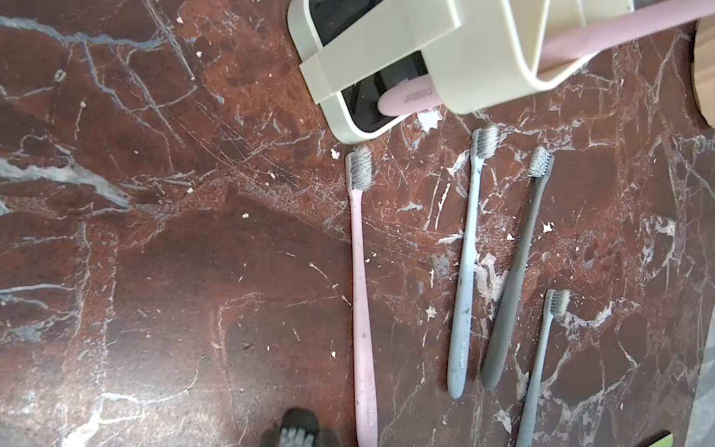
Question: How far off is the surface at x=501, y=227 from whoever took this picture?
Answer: ~310 millimeters.

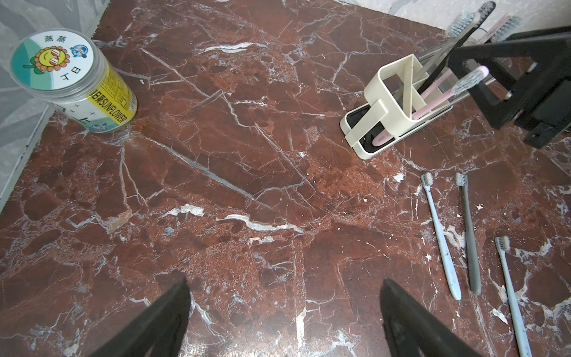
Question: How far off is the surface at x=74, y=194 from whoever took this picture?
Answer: ~264 millimeters.

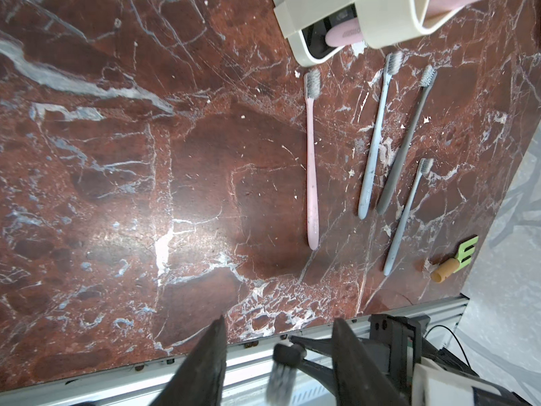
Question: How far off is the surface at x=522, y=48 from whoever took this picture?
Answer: ~363 millimeters.

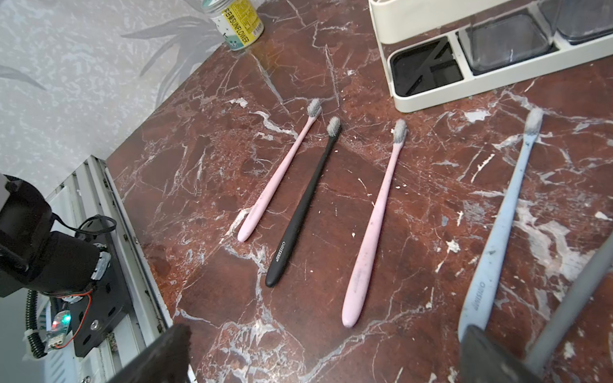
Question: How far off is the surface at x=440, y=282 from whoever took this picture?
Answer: ~204 millimeters.

